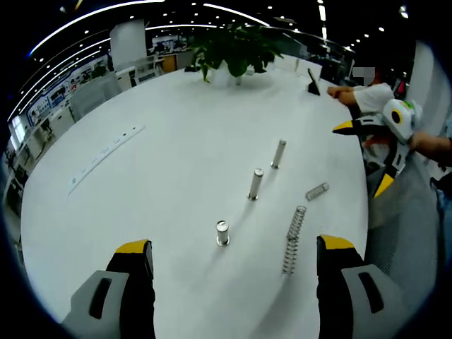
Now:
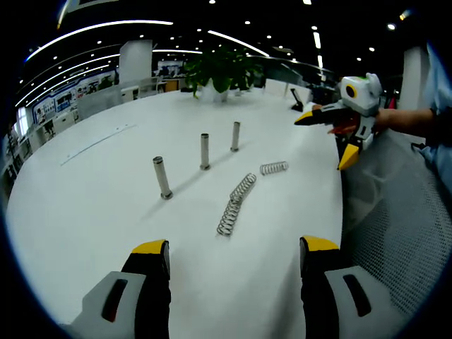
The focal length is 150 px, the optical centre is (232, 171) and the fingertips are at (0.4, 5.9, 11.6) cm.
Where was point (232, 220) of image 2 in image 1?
[292, 258]
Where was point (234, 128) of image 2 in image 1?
[278, 146]
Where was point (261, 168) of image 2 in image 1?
[307, 194]
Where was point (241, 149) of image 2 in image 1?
[280, 163]
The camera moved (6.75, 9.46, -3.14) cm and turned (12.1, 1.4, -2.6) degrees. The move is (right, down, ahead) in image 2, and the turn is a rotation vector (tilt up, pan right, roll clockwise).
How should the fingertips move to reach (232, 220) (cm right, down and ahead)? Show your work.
Same point in image 1: (292, 258)
Lens distortion: too large to triangulate
Depth by eye ≈ 16.8 cm
Right of the camera ≈ 0.0 cm
Down from the camera ≈ 5.7 cm
Offset = (right, down, depth) − fingertips = (0.0, 5.7, 16.8) − (0.4, 5.9, 11.6) = (-0.4, -0.2, 5.2) cm
Would the fingertips close on that exact spot? no
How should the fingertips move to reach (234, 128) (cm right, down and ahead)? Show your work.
Same point in image 1: (278, 146)
Lens distortion: small
With the camera's turn undone = (278, 146) rotated by (-12.1, -1.4, 2.6) degrees = (274, 180)
Disparity in y = 180 − 128 = 52 px
Pixels from centre = 180 − 171 = 9 px
Depth = (focal length × move down − pixels from centre × move ahead) ÷ disparity = (150 × 9.46 − 9 × (-3.14)) ÷ 52 = (1419 − (-28.26)) ÷ 52 = 1447.26 ÷ 52 = 27.8 cm
Right of the camera ≈ 0.5 cm
Down from the camera ≈ -8.3 cm
Offset = (right, down, depth) − fingertips = (0.5, -8.3, 27.8) − (0.4, 5.9, 11.6) = (0.1, -14.2, 16.2) cm
Would the fingertips close on that exact spot? no
